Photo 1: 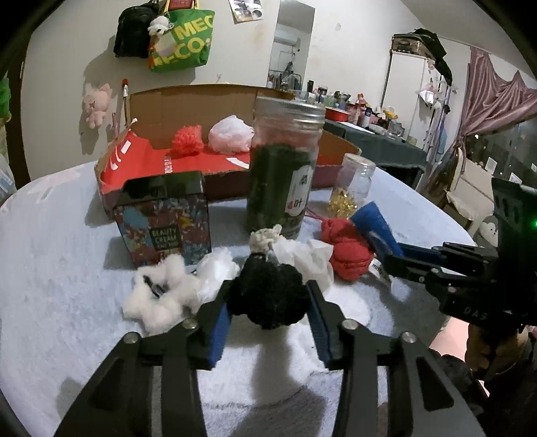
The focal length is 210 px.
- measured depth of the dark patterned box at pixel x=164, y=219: 12.7 cm
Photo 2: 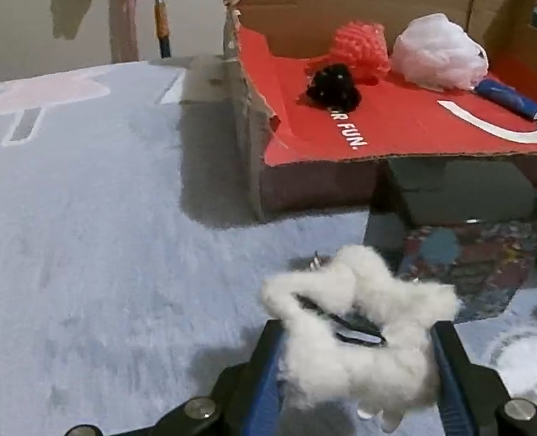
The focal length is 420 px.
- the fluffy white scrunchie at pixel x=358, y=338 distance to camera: 11.5 cm
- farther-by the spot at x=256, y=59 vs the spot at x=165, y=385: 18.5 cm
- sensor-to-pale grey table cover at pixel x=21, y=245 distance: 21.0 cm
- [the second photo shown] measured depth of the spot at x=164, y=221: 22.6 cm
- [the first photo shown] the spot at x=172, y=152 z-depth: 36.4 cm
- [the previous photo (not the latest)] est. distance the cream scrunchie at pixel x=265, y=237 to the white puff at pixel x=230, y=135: 27.0 cm
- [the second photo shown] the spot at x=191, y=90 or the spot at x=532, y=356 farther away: The spot at x=191, y=90
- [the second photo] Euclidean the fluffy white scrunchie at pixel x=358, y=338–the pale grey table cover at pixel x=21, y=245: 19.7 cm
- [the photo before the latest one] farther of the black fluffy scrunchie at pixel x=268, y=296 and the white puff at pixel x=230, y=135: The white puff
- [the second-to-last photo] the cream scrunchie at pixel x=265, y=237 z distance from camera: 15.6 cm
